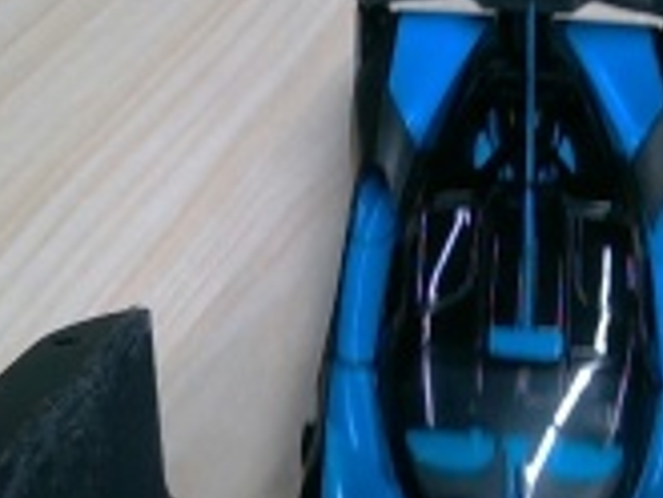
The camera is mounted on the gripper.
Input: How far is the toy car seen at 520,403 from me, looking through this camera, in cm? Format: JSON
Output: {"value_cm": 13.5}
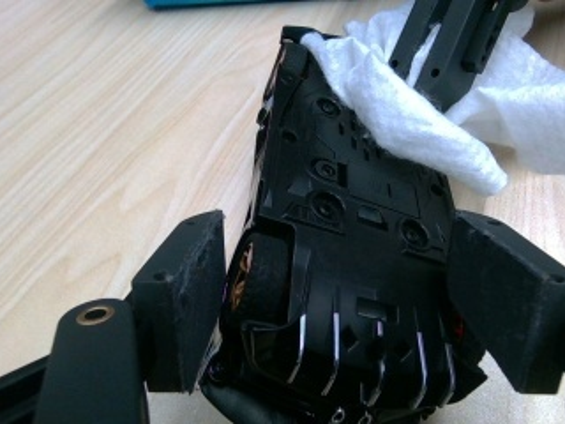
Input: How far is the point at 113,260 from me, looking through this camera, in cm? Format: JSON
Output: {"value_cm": 16.3}
